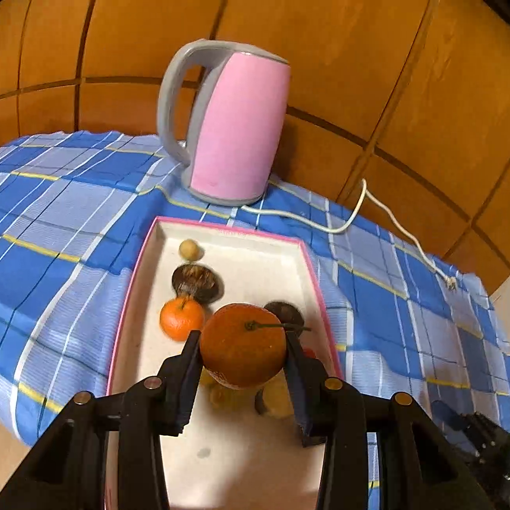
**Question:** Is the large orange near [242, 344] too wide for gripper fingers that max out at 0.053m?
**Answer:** no

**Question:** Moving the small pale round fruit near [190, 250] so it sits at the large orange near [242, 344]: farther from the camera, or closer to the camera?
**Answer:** closer

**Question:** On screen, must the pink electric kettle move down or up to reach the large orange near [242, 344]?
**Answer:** down

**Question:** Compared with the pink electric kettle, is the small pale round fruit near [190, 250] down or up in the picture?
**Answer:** down

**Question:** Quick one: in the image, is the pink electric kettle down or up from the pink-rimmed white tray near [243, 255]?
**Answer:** up

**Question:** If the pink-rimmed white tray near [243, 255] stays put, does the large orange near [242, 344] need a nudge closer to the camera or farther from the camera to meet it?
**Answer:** farther

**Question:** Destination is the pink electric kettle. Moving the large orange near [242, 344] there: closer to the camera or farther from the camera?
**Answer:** farther

